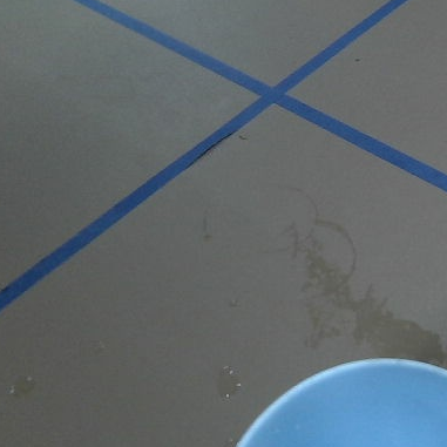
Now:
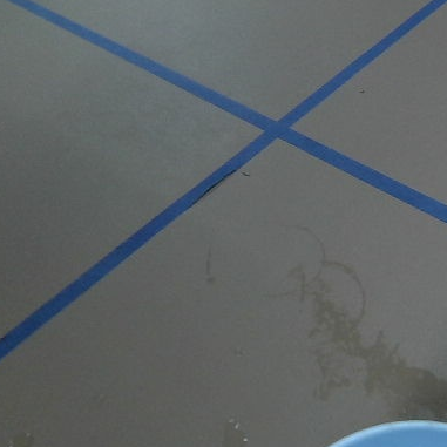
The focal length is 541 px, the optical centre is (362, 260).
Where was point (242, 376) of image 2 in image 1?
[236, 325]
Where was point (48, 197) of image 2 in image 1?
[48, 157]
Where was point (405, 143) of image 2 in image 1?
[397, 110]
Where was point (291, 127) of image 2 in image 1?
[287, 93]
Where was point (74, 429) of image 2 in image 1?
[74, 373]
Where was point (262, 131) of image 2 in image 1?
[258, 97]
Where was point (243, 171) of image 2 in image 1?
[239, 135]
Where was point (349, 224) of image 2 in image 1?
[341, 186]
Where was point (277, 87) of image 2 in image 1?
[273, 54]
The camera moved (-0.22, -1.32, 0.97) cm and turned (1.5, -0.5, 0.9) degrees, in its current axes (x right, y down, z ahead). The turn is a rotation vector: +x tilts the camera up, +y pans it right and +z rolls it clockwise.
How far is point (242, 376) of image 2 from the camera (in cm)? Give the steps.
Same point in image 1: (236, 325)
Lens distortion: small
Corrected for the turn = (236, 325) rotated by (-1.5, 0.5, -0.9) degrees = (242, 341)
Parallax in y = 341 - 376 = -35 px
Pixels from centre = 341 - 260 = 81 px
Depth = (focal length · move down - pixels from centre · move ahead) / parallax = (541 · (-1.32) - 81 · 0.97) / (-35) = (-714.12 - 78.57) / (-35) = -792.69 / (-35) = 22.6 cm
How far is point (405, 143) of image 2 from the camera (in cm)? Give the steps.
Same point in image 1: (397, 110)
Lens distortion: small
Corrected for the turn = (397, 110) rotated by (-1.5, 0.5, -0.9) degrees = (399, 124)
Parallax in y = 124 - 143 = -19 px
Pixels from centre = 124 - 260 = -136 px
Depth = (focal length · move down - pixels from centre · move ahead) / parallax = (541 · (-1.32) - (-136) · 0.97) / (-19) = (-714.12 - (-131.92)) / (-19) = -582.2 / (-19) = 30.6 cm
